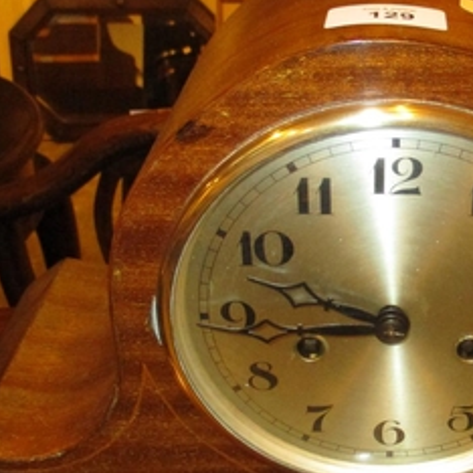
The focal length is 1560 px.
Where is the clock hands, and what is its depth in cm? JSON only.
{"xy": [306, 296], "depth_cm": 62.8}
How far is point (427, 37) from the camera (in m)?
0.599
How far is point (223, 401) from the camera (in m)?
0.645
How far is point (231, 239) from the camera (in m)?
0.614
